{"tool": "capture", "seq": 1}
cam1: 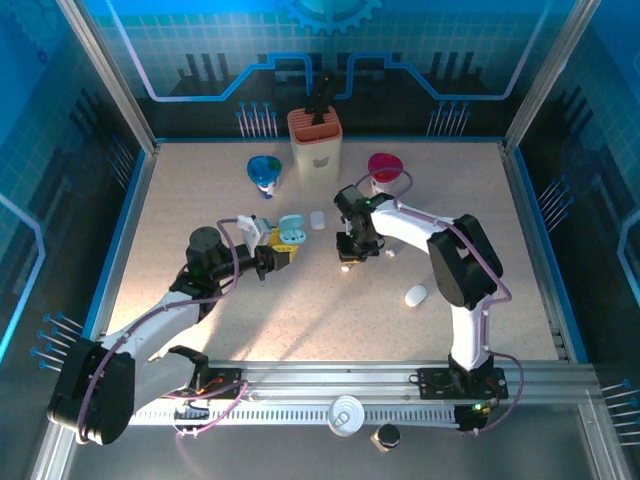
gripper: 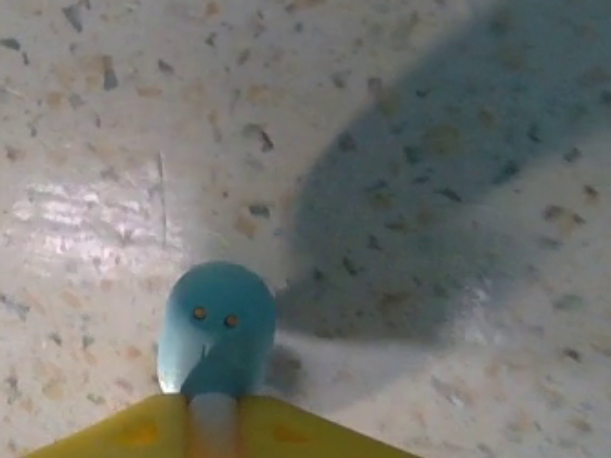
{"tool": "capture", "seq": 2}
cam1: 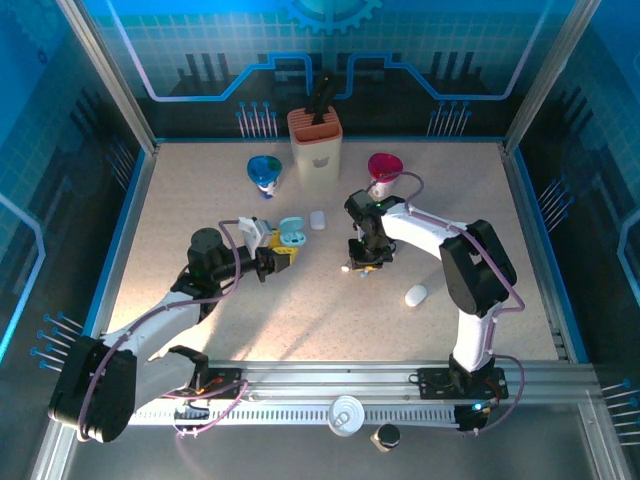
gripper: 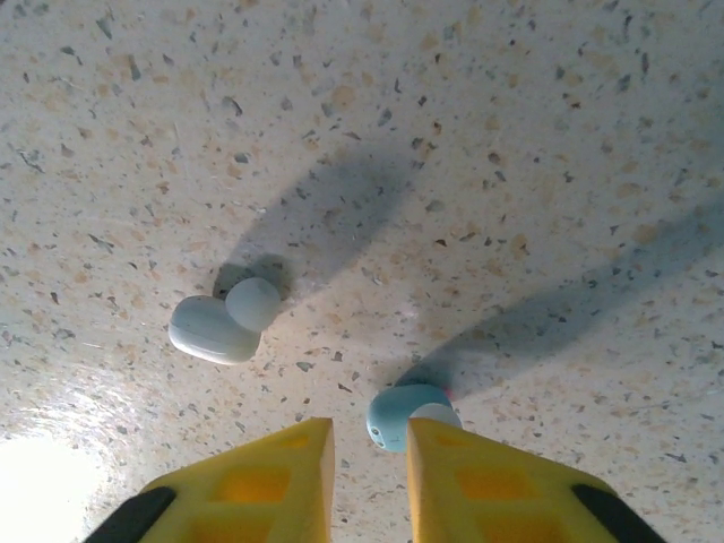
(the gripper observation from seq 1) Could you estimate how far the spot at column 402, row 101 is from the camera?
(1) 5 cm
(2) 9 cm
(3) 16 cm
2
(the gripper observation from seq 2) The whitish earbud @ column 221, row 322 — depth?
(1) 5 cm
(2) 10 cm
2
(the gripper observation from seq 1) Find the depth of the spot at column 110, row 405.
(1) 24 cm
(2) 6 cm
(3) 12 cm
3
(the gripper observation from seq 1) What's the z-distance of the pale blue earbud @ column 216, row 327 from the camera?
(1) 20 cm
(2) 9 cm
2
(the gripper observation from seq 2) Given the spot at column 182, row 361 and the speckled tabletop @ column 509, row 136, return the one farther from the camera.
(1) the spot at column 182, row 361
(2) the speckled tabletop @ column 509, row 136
1
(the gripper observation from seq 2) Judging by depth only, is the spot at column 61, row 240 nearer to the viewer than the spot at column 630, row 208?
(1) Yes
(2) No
2
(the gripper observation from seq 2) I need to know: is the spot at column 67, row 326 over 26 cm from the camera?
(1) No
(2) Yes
1
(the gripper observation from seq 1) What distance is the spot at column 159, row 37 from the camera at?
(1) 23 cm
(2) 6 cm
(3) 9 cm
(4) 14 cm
3
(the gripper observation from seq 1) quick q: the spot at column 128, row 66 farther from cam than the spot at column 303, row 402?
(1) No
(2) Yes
1
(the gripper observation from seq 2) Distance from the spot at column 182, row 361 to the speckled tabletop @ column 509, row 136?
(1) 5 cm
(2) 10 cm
2
